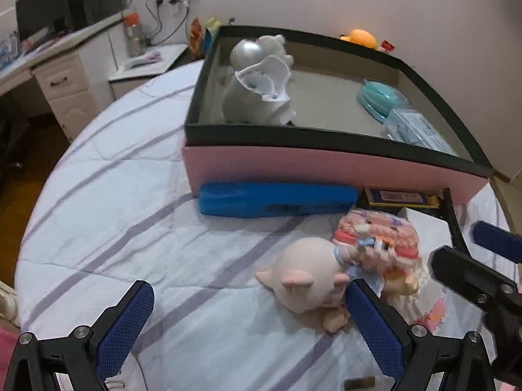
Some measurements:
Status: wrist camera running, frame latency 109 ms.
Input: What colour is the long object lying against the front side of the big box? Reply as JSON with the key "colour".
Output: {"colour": "blue"}
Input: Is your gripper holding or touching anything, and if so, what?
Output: One of the gripper's fingers is up against the pink pig figurine, but nothing is clearly held between the fingers.
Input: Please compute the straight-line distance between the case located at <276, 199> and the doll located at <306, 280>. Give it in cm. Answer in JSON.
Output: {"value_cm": 5.8}
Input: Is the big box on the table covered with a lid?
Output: No, the box is open at the top.
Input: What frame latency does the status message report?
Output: 109 ms
